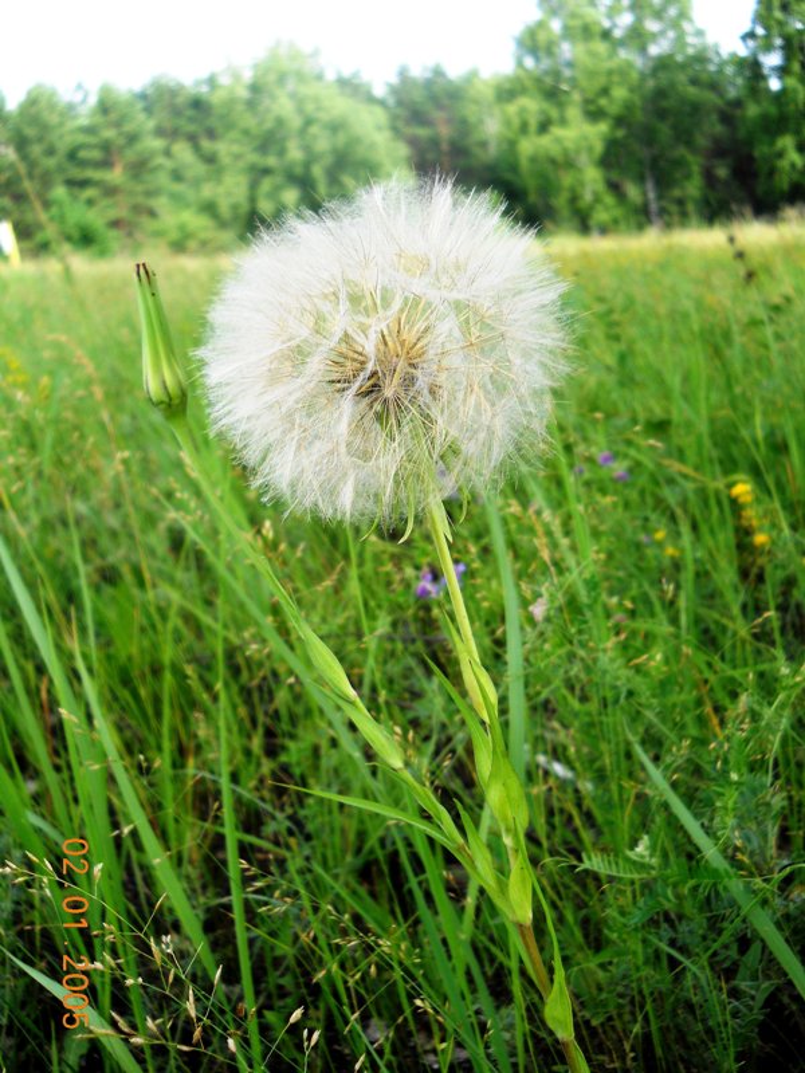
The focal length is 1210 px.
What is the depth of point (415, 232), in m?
0.31
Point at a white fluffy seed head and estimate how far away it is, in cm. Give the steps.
Pixel: (385, 352)
Edge pixels: (222, 432), (552, 271)
Span in the image = √((552 − 222)² + (432 − 271)²) = 367 px
True span ≈ 9.2 cm
Depth = focal length × true span ÷ span in the image = 1210 × 9.2 ÷ 367 = 30.3 cm
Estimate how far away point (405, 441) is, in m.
0.29
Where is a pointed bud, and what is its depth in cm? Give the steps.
Pixel: (158, 349)
Edge pixels: (142, 263), (171, 416)
Span in the image = √((171 − 142)² + (416 − 263)²) = 156 px
True span ≈ 3.6 cm
Depth = focal length × true span ÷ span in the image = 1210 × 3.6 ÷ 156 = 27.9 cm
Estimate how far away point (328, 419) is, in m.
0.30
